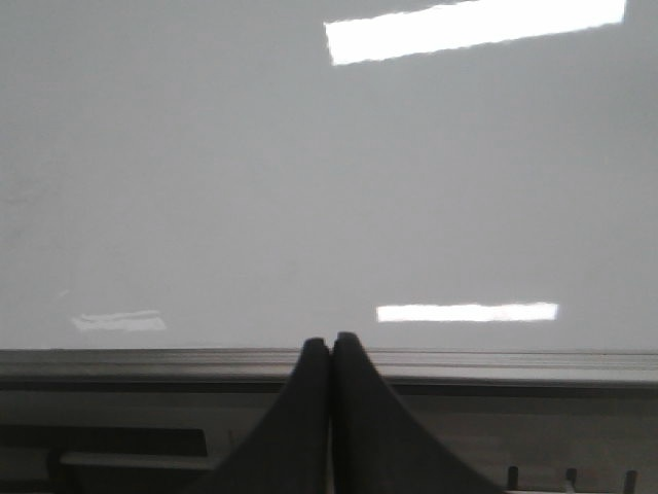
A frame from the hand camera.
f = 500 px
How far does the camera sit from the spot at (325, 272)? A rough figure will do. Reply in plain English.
From where the picture was taken, the spot at (325, 272) is about 33 centimeters away.

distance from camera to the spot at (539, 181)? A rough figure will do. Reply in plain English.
Seen from the camera, the spot at (539, 181) lies at a depth of 31 centimeters.

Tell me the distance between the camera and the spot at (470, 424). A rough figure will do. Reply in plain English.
The camera sees the spot at (470, 424) at a depth of 35 centimeters.

